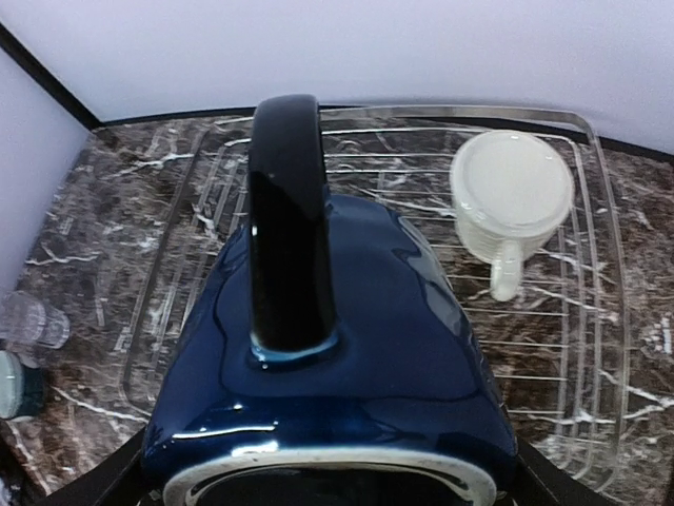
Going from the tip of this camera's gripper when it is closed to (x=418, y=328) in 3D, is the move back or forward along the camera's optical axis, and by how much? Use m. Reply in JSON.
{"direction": "back", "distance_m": 0.029}

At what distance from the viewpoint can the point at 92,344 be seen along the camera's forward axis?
467 millimetres

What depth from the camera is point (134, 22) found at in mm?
437

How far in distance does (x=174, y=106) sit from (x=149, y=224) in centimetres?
27.0

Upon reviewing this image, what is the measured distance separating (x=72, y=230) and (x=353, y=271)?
747 mm

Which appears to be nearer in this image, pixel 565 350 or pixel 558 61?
pixel 565 350

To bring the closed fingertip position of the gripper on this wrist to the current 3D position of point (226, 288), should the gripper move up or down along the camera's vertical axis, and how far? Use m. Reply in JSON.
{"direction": "up", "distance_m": 0.045}

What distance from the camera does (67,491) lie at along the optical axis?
0.158 ft

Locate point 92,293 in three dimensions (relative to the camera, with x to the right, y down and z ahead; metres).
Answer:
(-0.390, 0.066, 0.509)

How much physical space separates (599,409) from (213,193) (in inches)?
21.44

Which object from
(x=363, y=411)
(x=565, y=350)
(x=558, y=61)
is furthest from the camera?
(x=558, y=61)

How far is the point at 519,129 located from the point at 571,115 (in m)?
0.08

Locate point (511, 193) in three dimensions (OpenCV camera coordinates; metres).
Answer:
(0.142, -0.047, 0.251)

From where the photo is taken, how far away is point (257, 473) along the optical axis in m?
0.05

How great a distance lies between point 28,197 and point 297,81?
653 mm

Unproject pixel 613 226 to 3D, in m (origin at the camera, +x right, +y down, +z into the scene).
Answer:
(0.312, -0.030, 0.308)

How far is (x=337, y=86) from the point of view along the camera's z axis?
482mm

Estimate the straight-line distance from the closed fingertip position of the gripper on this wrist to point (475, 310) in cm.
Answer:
27.7

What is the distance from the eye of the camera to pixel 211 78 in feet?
1.75

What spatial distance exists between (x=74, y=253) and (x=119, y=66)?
1.202 ft

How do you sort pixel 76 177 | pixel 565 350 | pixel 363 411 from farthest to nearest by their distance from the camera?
1. pixel 76 177
2. pixel 565 350
3. pixel 363 411

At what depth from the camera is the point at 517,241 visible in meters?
0.25

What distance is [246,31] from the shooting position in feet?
1.39

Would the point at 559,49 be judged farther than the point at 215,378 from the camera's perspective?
Yes

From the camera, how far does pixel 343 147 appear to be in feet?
1.51

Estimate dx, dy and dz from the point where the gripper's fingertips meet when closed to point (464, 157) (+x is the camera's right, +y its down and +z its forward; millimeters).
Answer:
(113, -131, 182)

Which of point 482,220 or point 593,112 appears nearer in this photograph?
point 482,220
